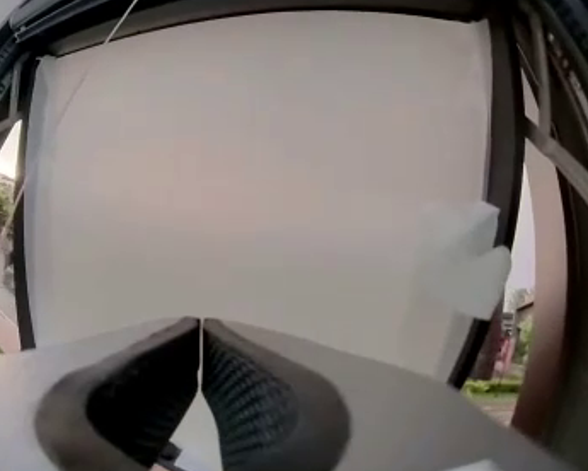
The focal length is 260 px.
<question>Point to a screen, then give the depth in centimeters.</question>
<answer>(271, 164), 30 cm</answer>
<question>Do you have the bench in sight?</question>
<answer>no</answer>
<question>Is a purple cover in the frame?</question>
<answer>no</answer>
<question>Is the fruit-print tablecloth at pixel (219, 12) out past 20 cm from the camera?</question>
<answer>not in this picture</answer>
